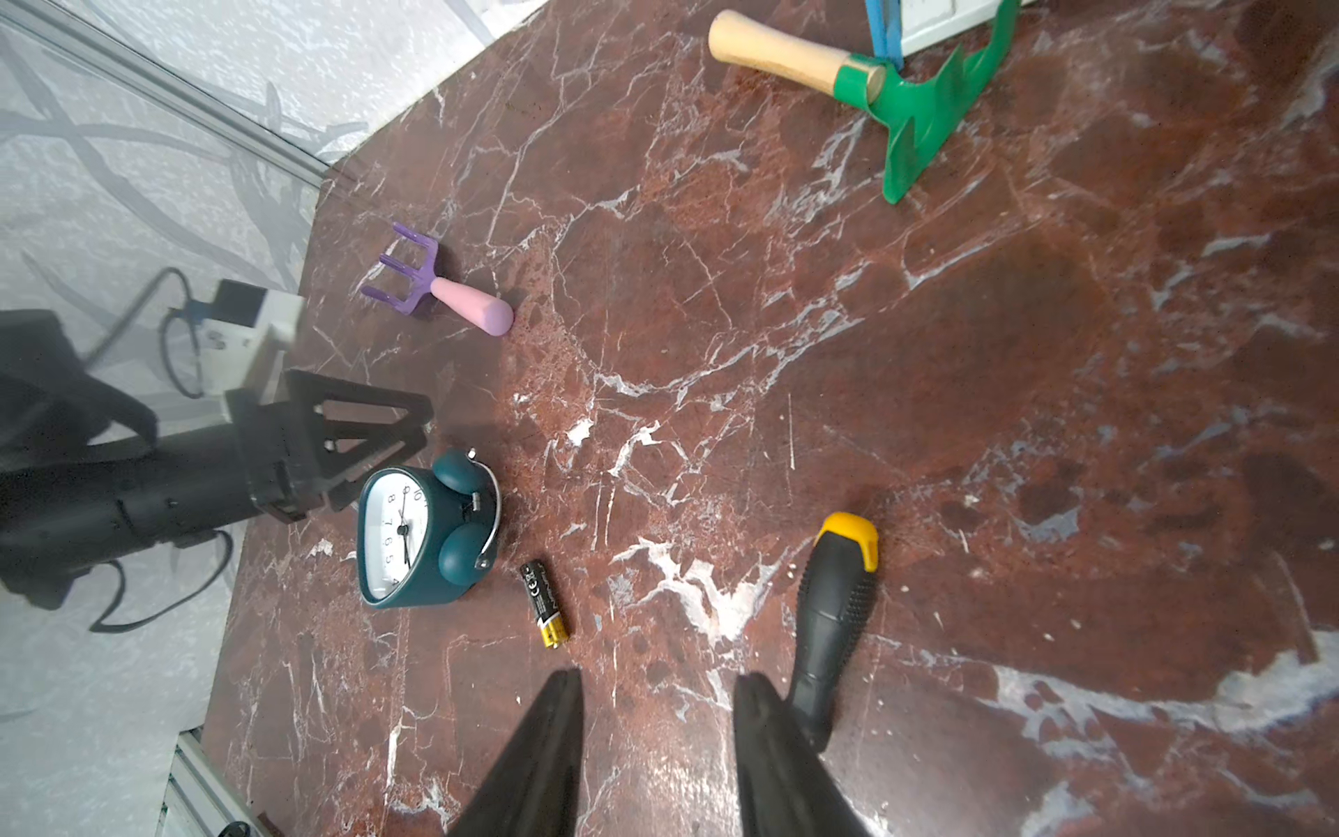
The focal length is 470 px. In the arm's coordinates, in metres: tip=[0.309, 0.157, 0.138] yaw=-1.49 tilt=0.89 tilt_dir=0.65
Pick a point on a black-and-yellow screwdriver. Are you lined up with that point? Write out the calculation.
Black-and-yellow screwdriver: at (834, 602)
Going straight down, the gripper lands at: (815, 624)
Gap right in the picture ≈ 0.008 m
Gap up in the picture ≈ 0.008 m
Picture right, in the arm's axes = (cos(yaw), sin(yaw)) = (cos(-1.49), sin(-1.49)) = (0.081, -0.997)
Picture up, in the arm's axes = (-sin(yaw), cos(yaw)) = (0.997, 0.081)
Move = gap right · picture right + gap up · picture up = 0.008 · (0.081, -0.997) + 0.008 · (0.997, 0.081) = (0.009, -0.007) m
Goal = tip + move = (0.309, 0.157) + (0.009, -0.007) = (0.318, 0.150) m
Length of the move = √(0.009² + (-0.007)²) = 0.011 m
Lined up (within 0.02 m)? 0.011 < 0.02, so yes
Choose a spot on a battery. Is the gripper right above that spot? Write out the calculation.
Battery: at (532, 570)
Going straight down, the gripper lands at: (815, 624)
Gap right in the picture ≈ -0.171 m
Gap up in the picture ≈ 0.014 m
Picture right, in the arm's axes = (cos(yaw), sin(yaw)) = (cos(-1.49), sin(-1.49)) = (0.081, -0.997)
Picture up, in the arm's axes = (-sin(yaw), cos(yaw)) = (0.997, 0.081)
Move = gap right · picture right + gap up · picture up = -0.171 · (0.081, -0.997) + 0.014 · (0.997, 0.081) = (0.000, 0.172) m
Goal = tip + move = (0.309, 0.157) + (0.000, 0.172) = (0.309, 0.329) m
Length of the move = √(0.000² + 0.172²) = 0.172 m
Lined up (within 0.02 m)? 0.172 ≥ 0.02, so no
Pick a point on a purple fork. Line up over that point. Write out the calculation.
Purple fork: at (420, 277)
Going straight down, the gripper lands at: (815, 624)
Gap right in the picture ≈ -0.340 m
Gap up in the picture ≈ 0.251 m
Picture right, in the arm's axes = (cos(yaw), sin(yaw)) = (cos(-1.49), sin(-1.49)) = (0.081, -0.997)
Picture up, in the arm's axes = (-sin(yaw), cos(yaw)) = (0.997, 0.081)
Move = gap right · picture right + gap up · picture up = -0.340 · (0.081, -0.997) + 0.251 · (0.997, 0.081) = (0.223, 0.359) m
Goal = tip + move = (0.309, 0.157) + (0.223, 0.359) = (0.532, 0.516) m
Length of the move = √(0.223² + 0.359²) = 0.423 m
Lined up to begin with (within 0.02 m)? 0.423 ≥ 0.02, so no
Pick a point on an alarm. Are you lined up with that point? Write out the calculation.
Alarm: at (429, 515)
Going straight down, the gripper lands at: (815, 624)
Gap right in the picture ≈ -0.222 m
Gap up in the picture ≈ 0.044 m
Picture right, in the arm's axes = (cos(yaw), sin(yaw)) = (cos(-1.49), sin(-1.49)) = (0.081, -0.997)
Picture up, in the arm's axes = (-sin(yaw), cos(yaw)) = (0.997, 0.081)
Move = gap right · picture right + gap up · picture up = -0.222 · (0.081, -0.997) + 0.044 · (0.997, 0.081) = (0.026, 0.225) m
Goal = tip + move = (0.309, 0.157) + (0.026, 0.225) = (0.335, 0.382) m
Length of the move = √(0.026² + 0.225²) = 0.226 m
Lined up (within 0.02 m)? 0.226 ≥ 0.02, so no
